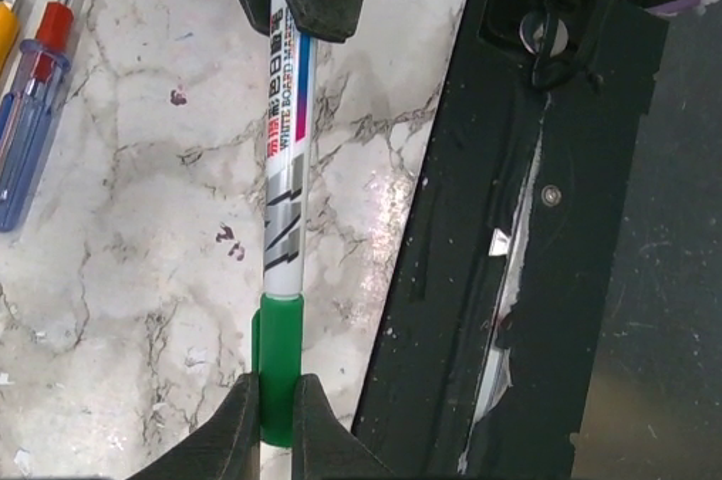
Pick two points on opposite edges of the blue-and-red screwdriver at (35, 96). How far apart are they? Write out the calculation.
Actual size ≈ 2.4 cm
Edges: (12, 89), (60, 105)
Size in the image = √((60 - 12)² + (105 - 89)²) = 51 px
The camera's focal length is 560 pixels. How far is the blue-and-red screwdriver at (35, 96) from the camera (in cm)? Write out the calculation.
Distance from the camera = focal length × actual size / size in the image = 560 × 2.4 / 51 = 26.4 cm
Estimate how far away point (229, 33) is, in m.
0.307
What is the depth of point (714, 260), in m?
0.332
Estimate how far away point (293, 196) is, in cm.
12.5
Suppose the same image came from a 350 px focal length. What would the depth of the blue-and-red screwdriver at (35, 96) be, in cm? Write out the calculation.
Distance from the camera = focal length × actual size / size in the image = 350 × 2.4 / 51 = 16.5 cm
